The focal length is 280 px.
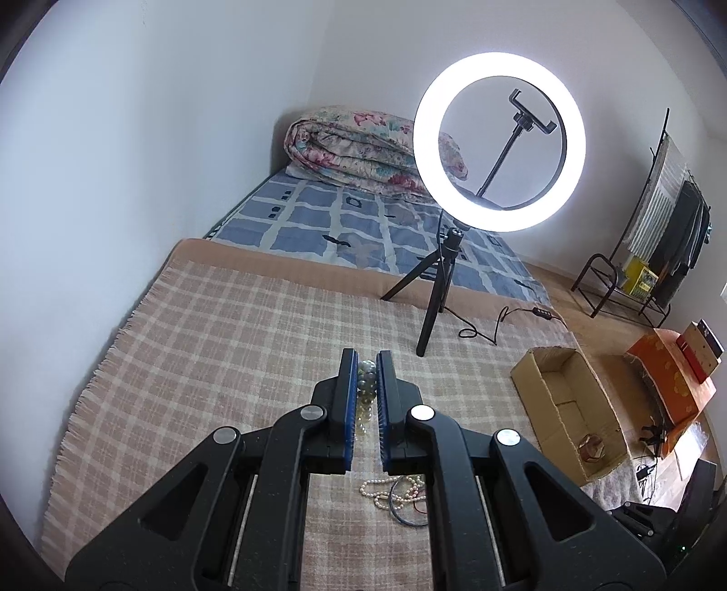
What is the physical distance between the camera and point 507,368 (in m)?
0.452

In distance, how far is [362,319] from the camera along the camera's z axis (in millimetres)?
470

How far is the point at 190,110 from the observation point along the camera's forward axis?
1.164ft

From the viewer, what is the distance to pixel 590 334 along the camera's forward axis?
1285mm

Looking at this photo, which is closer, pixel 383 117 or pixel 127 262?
pixel 127 262

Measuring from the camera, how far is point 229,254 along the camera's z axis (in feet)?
1.660

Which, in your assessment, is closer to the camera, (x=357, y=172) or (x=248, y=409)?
(x=248, y=409)

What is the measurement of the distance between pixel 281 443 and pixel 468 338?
1.600ft

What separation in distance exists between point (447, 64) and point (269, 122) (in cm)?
102.6

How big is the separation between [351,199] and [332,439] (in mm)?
971

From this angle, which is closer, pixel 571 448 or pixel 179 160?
pixel 571 448

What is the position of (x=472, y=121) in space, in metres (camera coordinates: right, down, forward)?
(0.612, -0.938, 1.303)

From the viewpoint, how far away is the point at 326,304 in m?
0.475

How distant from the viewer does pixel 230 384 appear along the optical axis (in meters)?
0.308

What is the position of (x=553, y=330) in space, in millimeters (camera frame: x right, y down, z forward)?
(483, 111, 592)

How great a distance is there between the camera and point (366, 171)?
104.1 centimetres

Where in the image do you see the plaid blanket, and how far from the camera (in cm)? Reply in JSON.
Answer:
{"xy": [205, 346], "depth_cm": 33.9}

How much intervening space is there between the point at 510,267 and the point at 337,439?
3.150 ft
